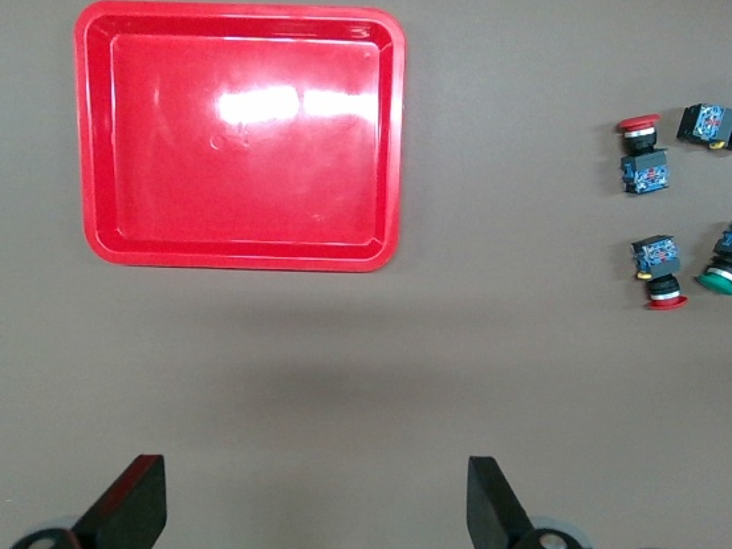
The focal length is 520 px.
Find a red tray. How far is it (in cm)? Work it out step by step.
Location: (240, 134)
Edge pixels: (78, 132), (400, 141)
Size in the image = sqrt((400 - 78)**2 + (141 - 132)**2) = 322 px
Real size ~ 33.3 cm
Distance from the camera = focal length * real size / size in the image = 520 * 33.3 / 322 = 53.8 cm
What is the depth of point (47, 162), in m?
0.56
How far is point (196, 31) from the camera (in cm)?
52.7
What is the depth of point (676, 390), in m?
0.60
